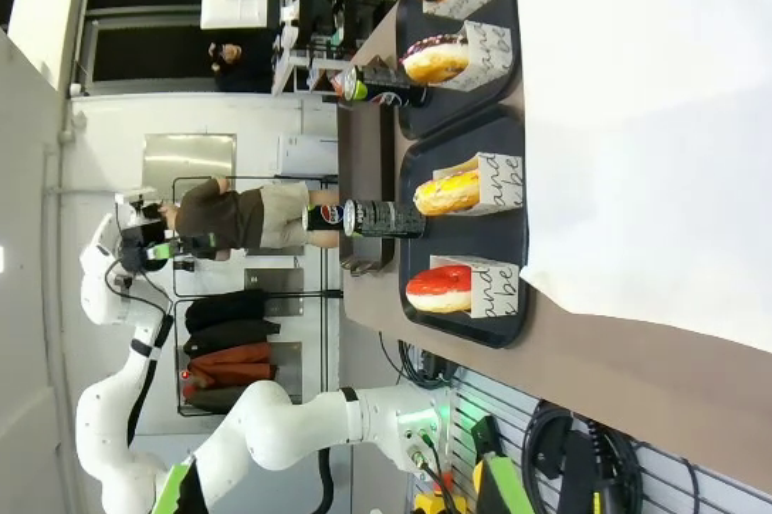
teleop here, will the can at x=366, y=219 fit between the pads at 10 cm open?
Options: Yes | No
Yes
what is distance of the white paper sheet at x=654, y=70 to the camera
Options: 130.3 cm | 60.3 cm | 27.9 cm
27.9 cm
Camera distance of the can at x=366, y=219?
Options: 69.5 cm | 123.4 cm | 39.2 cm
69.5 cm
